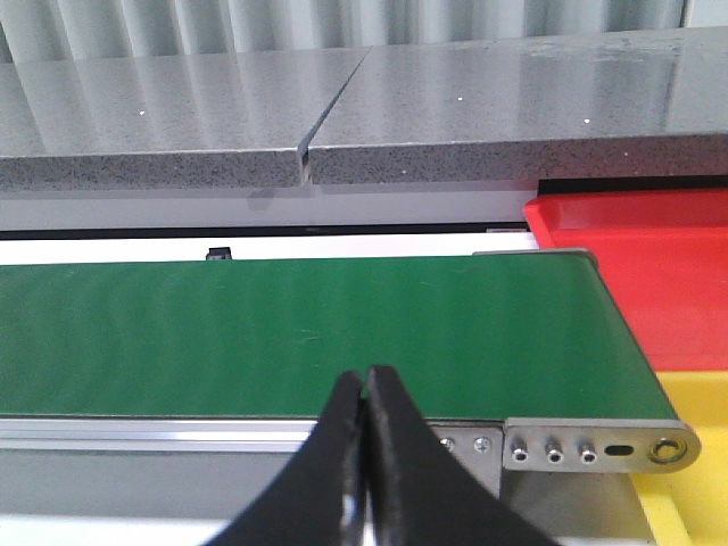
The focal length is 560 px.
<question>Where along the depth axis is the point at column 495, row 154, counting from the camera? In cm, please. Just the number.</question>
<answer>50.6</answer>
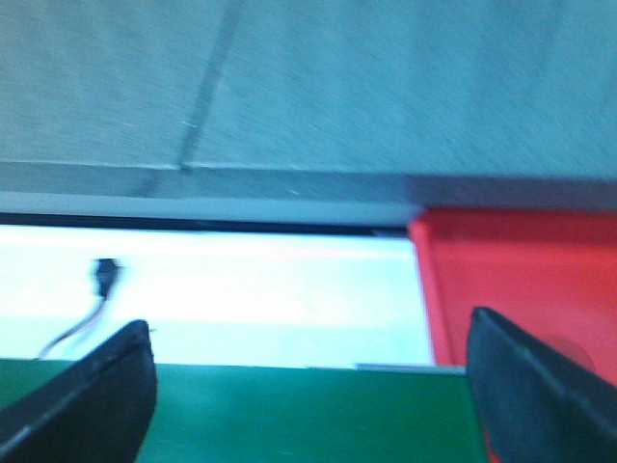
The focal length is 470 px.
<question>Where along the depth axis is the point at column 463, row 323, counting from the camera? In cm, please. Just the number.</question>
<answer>41.0</answer>
